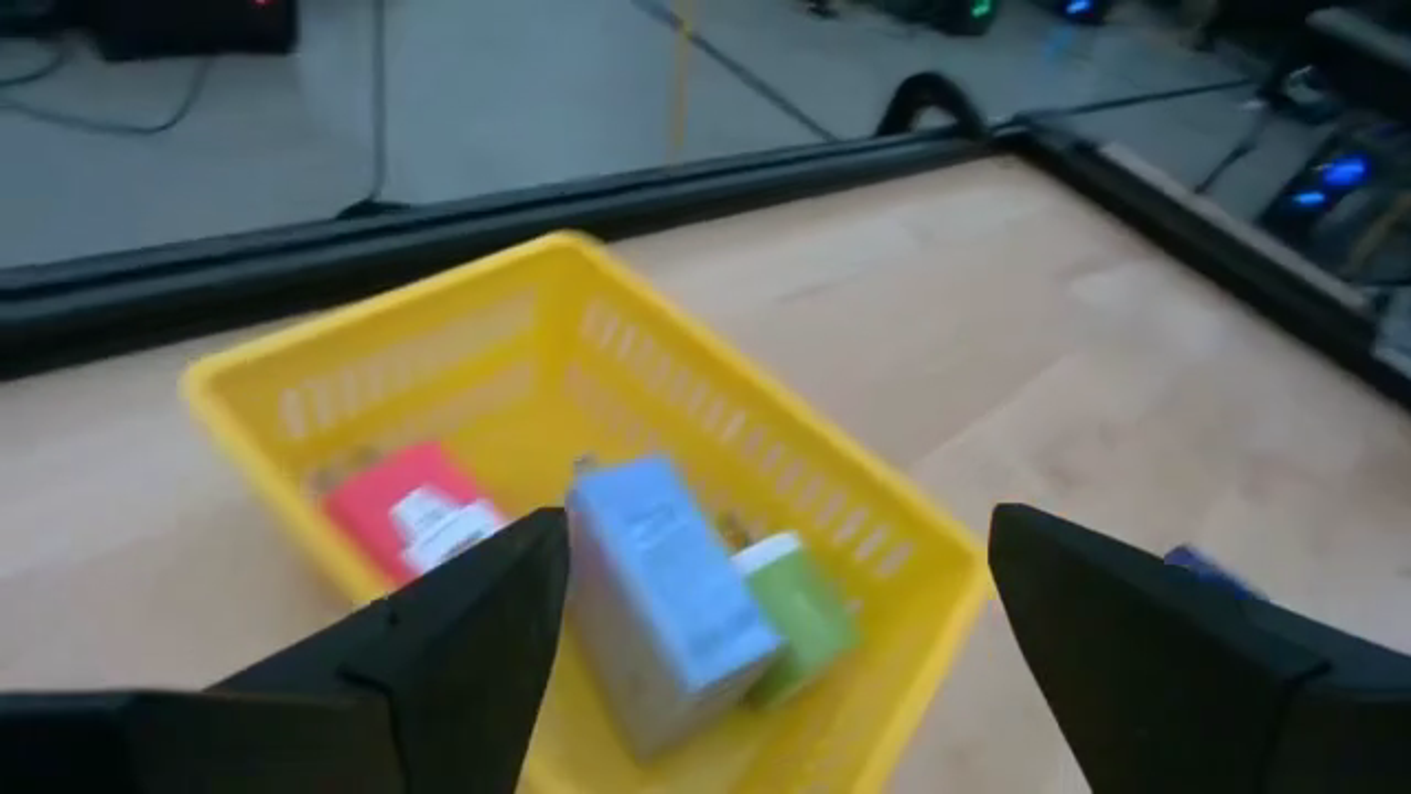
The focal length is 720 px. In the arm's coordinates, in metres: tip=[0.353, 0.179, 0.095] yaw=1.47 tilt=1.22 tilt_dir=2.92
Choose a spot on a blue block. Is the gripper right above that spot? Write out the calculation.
Blue block: at (664, 583)
Going straight down, the gripper lands at: (664, 705)
Gap right in the picture ≈ -0.004 m
Gap up in the picture ≈ 0.023 m
Picture right, in the arm's axes = (cos(yaw), sin(yaw)) = (cos(1.47), sin(1.47)) = (0.101, 0.995)
Picture up, in the arm's axes = (-sin(yaw), cos(yaw)) = (-0.995, 0.101)
Move = gap right · picture right + gap up · picture up = -0.004 · (0.101, 0.995) + 0.023 · (-0.995, 0.101) = (-0.023, -0.002) m
Target = tip + move = (0.353, 0.179) + (-0.023, -0.002) = (0.330, 0.177) m
Distance to move = √((-0.023)² + (-0.002)²) = 0.023 m
Lined up (within 0.02 m)? 0.023 ≥ 0.02, so no
